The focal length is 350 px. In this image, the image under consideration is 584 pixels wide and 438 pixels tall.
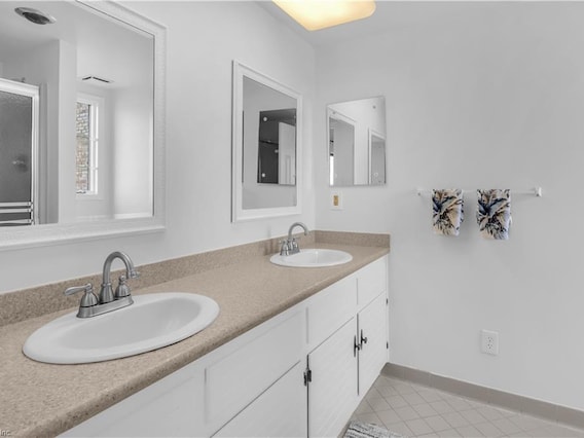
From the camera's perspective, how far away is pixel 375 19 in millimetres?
2127

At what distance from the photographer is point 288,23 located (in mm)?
2193

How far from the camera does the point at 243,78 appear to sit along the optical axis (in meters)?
1.88

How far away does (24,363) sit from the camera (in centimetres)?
79

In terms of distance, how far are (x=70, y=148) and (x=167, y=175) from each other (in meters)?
0.38

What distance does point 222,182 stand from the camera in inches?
69.4

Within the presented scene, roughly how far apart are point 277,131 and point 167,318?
4.42 ft

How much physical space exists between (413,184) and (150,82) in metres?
1.59

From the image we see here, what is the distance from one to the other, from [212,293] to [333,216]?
1.40 m

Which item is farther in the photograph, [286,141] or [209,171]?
[286,141]

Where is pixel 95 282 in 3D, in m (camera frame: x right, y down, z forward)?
(-0.67, 0.22, 1.22)

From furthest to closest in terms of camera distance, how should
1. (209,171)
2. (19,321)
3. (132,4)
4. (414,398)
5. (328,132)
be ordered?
1. (328,132)
2. (414,398)
3. (209,171)
4. (132,4)
5. (19,321)

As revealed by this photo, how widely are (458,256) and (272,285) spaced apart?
50.6 inches

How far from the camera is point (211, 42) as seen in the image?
168 cm

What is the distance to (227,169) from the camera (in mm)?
1790

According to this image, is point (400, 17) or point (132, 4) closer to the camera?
point (132, 4)

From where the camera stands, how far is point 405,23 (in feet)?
7.05

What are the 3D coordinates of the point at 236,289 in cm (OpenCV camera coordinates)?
(-21, 27, 134)

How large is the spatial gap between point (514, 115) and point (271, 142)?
137cm

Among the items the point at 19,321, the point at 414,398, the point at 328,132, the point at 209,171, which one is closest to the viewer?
the point at 19,321

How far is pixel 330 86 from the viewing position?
250 cm

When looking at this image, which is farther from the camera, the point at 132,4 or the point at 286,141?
the point at 286,141

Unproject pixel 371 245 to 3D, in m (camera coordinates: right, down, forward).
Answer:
(0.54, 0.18, 2.35)
